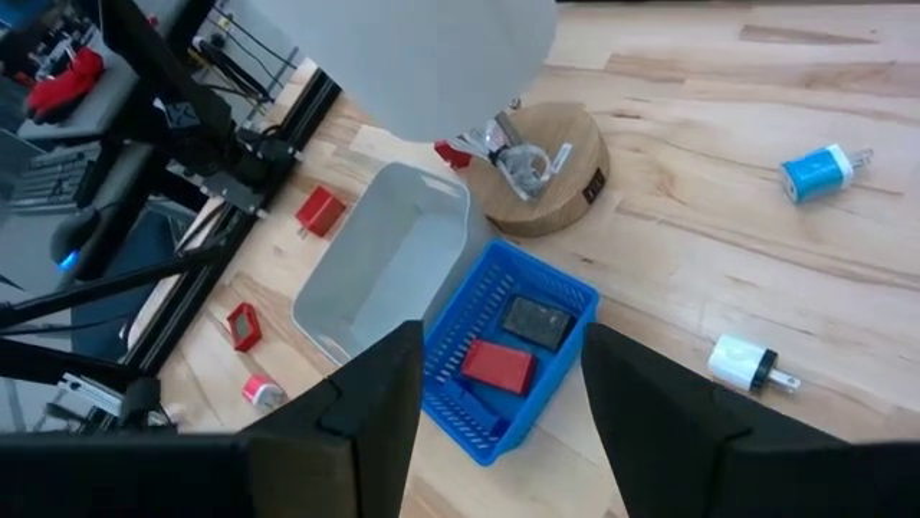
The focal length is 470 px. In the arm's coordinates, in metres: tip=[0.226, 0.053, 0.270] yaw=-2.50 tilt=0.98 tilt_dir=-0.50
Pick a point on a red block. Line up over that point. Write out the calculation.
Red block: at (499, 366)
Going straight down, the gripper lands at: (689, 453)
Gap right in the picture ≈ -0.133 m
Gap up in the picture ≈ 0.074 m
Picture right, in the arm's axes = (cos(yaw), sin(yaw)) = (cos(-2.50), sin(-2.50)) = (-0.801, -0.598)
Picture up, in the arm's axes = (-sin(yaw), cos(yaw)) = (0.598, -0.801)
Move = gap right × picture right + gap up × picture up = -0.133 × (-0.801, -0.598) + 0.074 × (0.598, -0.801) = (0.151, 0.020) m
New position = tip + move = (0.226, 0.053) + (0.151, 0.020) = (0.377, 0.073) m
Distance to move = √(0.151² + 0.020²) = 0.152 m
Lined up before the move (within 0.02 m)? 0.152 ≥ 0.02, so no
